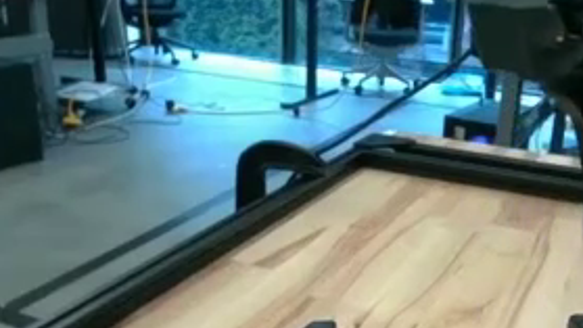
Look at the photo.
**How far away does the spot at pixel (278,72) sit from the point where this was shot?
Options: 2.64 m | 10.06 m | 5.16 m | 1.36 m**
5.16 m

**How far does the camera sit from the spot at pixel (166,186)?
Options: 4.63 m | 1.42 m | 2.10 m | 3.12 m**
3.12 m

**What's the depth to the spot at pixel (161,157)?
Options: 1.60 m | 3.52 m**
3.52 m

**Tell me the distance from the camera to the spot at pixel (358,299).
Options: 0.21 m | 0.50 m | 0.78 m | 0.33 m**
0.50 m

